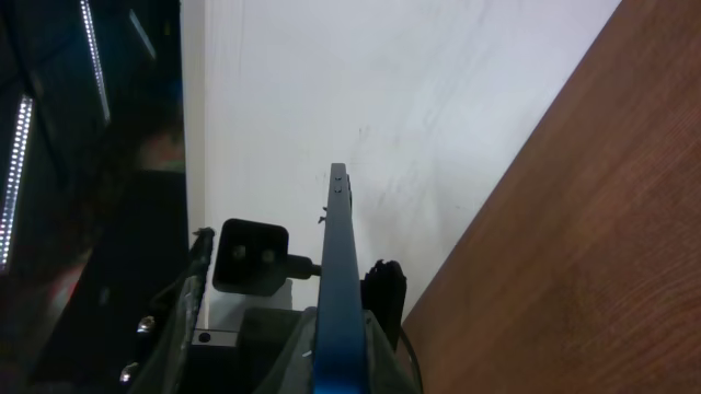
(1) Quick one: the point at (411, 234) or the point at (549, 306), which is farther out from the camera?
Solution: point at (411, 234)
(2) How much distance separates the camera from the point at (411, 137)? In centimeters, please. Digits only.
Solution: 40.7
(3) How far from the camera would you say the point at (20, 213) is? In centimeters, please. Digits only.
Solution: 204.7
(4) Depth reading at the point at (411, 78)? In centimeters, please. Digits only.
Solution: 35.8
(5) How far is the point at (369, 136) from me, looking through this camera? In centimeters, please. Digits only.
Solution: 40.0
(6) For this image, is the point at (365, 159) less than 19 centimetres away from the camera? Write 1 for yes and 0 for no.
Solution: 0
